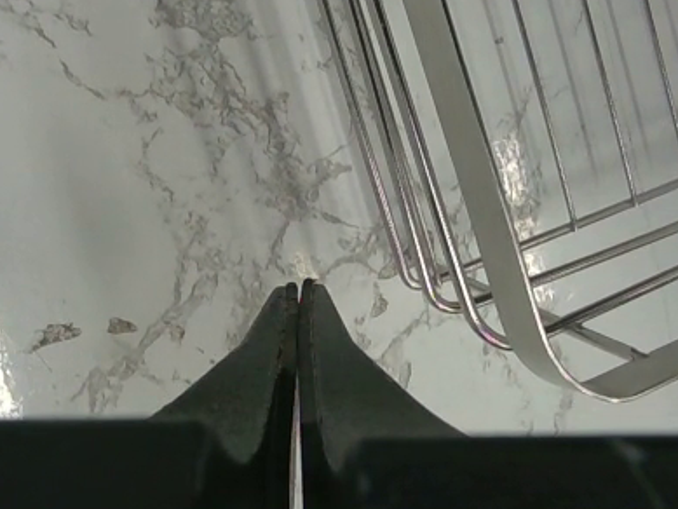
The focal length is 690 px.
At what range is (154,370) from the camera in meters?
0.227

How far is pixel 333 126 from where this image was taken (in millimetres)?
245

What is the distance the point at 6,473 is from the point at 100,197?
0.198m

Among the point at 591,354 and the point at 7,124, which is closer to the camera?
the point at 7,124

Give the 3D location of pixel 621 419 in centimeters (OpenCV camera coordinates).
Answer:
(11.9, 6.9, 29.7)

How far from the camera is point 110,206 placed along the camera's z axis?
0.219 m

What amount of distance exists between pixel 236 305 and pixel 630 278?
0.557ft

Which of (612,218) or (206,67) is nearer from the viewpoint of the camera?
(206,67)

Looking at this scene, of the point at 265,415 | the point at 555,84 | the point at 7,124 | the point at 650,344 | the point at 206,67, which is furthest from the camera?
the point at 650,344

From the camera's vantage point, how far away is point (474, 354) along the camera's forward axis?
0.271m

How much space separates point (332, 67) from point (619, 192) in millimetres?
136

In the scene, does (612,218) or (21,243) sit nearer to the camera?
(21,243)

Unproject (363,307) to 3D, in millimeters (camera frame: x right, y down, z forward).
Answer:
(9, 19, 253)

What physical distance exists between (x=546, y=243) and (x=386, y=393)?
207mm

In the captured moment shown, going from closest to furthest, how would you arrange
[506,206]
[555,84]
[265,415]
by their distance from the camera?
[265,415], [506,206], [555,84]

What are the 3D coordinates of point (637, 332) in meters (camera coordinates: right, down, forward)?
(0.127, 0.033, 0.299)

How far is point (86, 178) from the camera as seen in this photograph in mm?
216

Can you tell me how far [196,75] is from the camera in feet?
0.744

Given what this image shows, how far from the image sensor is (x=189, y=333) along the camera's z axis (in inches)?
9.09

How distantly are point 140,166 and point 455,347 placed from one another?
5.35 inches

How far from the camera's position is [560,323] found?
0.626 feet

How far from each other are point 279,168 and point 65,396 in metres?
0.104

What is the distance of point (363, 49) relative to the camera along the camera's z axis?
24.3cm
